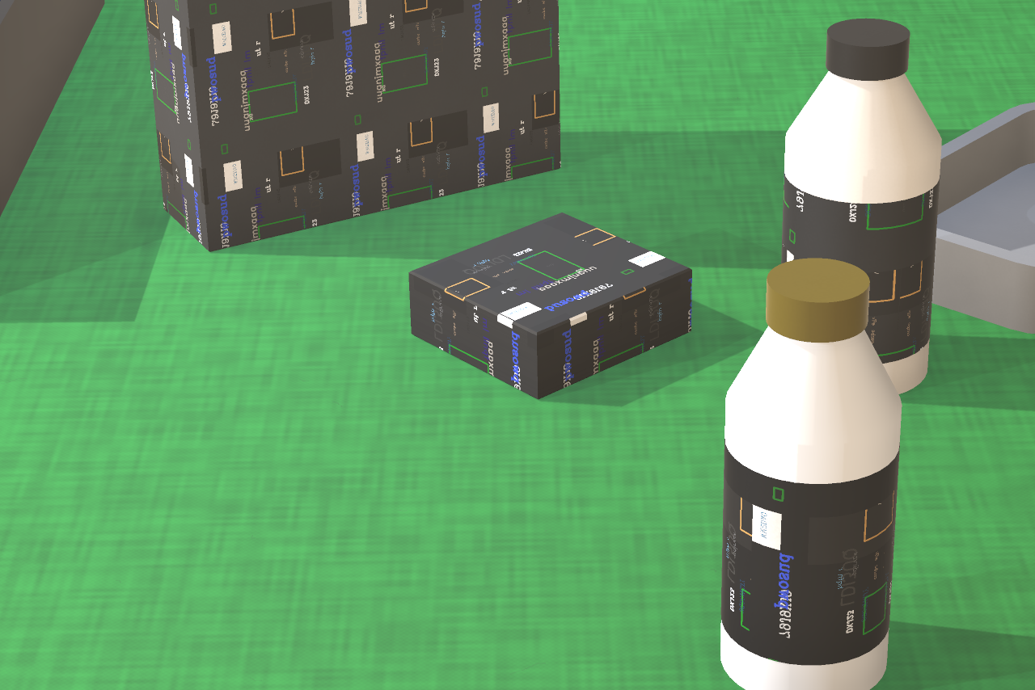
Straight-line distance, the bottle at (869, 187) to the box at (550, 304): 13 cm.
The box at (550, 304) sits 95 cm from the camera.
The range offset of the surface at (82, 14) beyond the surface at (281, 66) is 25 cm.
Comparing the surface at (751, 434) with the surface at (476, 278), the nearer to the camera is the surface at (751, 434).
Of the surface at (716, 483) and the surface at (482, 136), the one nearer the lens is the surface at (716, 483).
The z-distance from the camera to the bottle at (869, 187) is 89 cm.
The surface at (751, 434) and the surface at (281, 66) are 39 cm apart.
